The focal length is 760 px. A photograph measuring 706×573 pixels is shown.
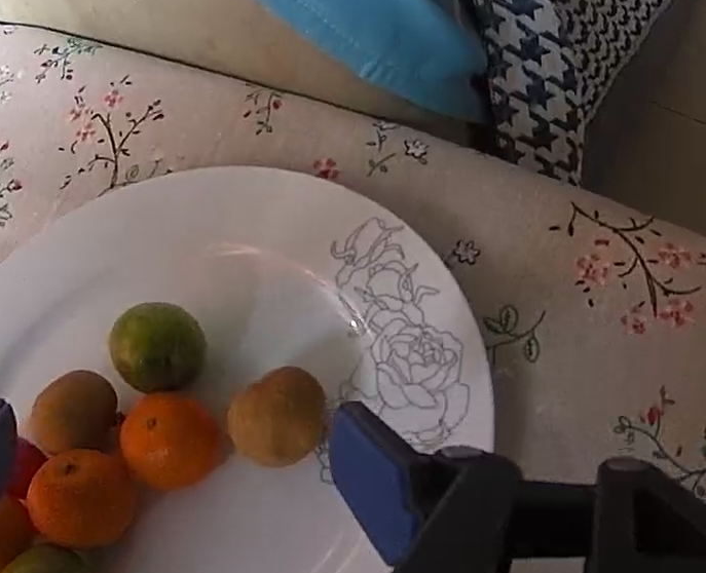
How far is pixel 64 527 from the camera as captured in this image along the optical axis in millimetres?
198

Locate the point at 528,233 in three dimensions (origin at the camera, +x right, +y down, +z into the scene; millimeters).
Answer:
(59, -17, 252)

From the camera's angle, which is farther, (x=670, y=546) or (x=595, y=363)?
(x=595, y=363)

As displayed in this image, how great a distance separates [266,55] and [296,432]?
0.537 feet

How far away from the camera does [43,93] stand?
1.149ft

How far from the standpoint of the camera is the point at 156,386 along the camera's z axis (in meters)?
0.224

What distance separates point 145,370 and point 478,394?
9.8 cm

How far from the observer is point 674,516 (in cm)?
8.1

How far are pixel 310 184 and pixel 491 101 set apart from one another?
113mm

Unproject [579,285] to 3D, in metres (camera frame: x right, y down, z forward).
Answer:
(0.073, 0.001, 0.239)

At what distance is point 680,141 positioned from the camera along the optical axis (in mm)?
695

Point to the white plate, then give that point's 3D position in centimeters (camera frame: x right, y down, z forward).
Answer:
[263, 224], at (-3.1, -2.2, 26.5)

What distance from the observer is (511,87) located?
0.337 metres

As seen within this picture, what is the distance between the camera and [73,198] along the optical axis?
307 millimetres

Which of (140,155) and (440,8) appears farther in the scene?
(140,155)

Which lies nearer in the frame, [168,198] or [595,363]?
[595,363]

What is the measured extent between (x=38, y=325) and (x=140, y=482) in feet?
0.267

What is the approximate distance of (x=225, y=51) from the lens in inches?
12.38
